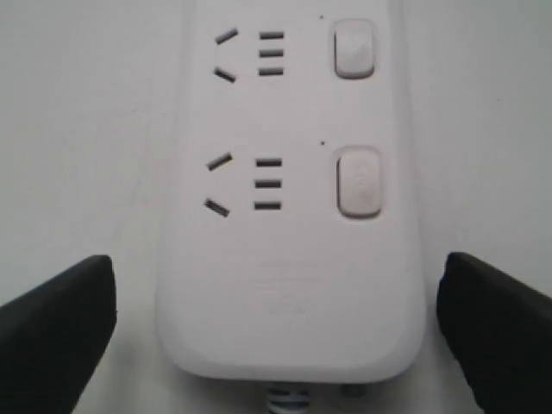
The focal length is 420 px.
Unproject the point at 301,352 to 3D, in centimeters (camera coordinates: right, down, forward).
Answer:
(0.7, 4.1, 10.5)

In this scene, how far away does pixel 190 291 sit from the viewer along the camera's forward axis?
11.2cm

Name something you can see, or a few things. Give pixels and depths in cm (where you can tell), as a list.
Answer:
- grey cord (284, 398)
- power strip (290, 189): 11.8 cm

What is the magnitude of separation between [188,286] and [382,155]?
0.06 meters

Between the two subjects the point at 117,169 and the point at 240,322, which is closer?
the point at 240,322

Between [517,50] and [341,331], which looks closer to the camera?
[341,331]

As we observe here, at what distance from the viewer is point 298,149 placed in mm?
122

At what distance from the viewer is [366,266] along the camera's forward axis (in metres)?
0.11

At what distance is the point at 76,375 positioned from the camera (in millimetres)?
99

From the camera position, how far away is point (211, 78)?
13.2 cm

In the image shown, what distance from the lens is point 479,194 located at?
14.2 cm

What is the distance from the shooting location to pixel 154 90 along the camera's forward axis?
163 millimetres

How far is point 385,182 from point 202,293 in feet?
0.19

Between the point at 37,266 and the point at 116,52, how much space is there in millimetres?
85

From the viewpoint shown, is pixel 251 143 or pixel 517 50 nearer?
pixel 251 143

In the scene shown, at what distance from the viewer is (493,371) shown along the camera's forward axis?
98 millimetres

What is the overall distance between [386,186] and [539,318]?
4.7 cm

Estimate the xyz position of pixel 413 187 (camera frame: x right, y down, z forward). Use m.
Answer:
(0.039, 0.000, 0.118)
